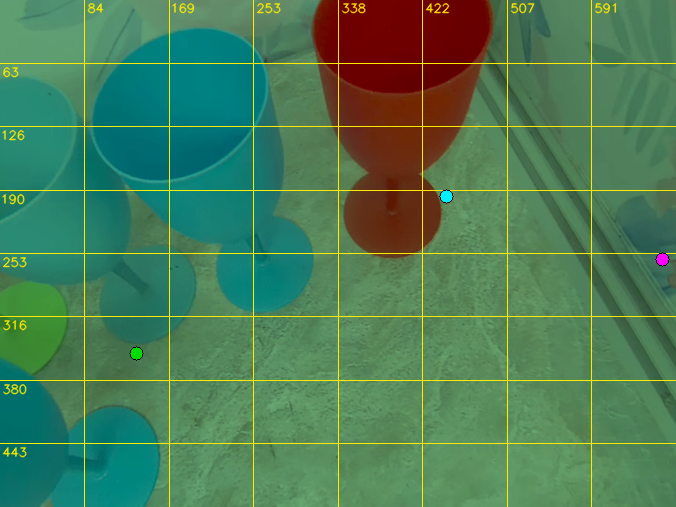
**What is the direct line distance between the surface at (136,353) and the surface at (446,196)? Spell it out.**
Two hundred fifty-eight millimetres.

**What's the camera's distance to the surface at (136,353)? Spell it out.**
Three hundred forty-six millimetres.

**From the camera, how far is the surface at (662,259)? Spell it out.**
Three hundred sixty-seven millimetres.

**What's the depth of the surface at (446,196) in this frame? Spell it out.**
Three hundred seventy-seven millimetres.

